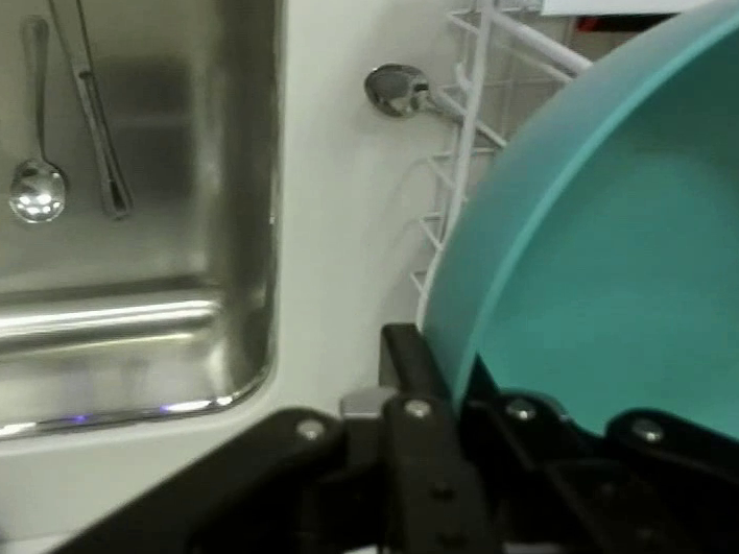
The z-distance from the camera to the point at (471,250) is 15.5 centimetres.
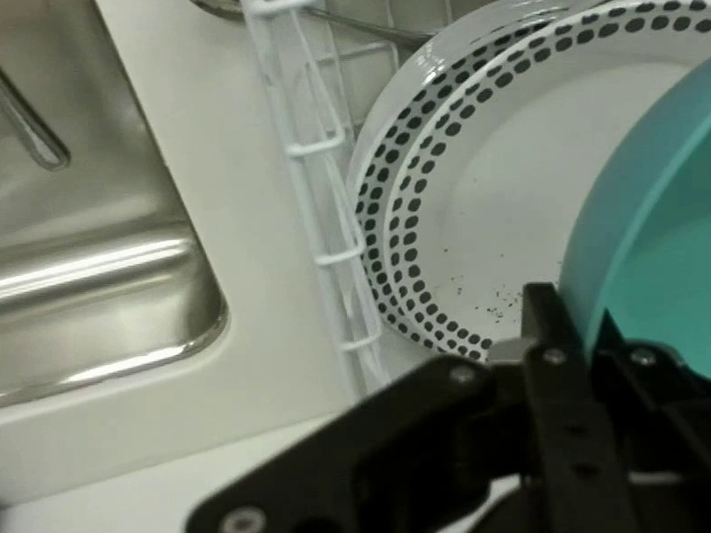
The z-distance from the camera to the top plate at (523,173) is 34.3 centimetres.
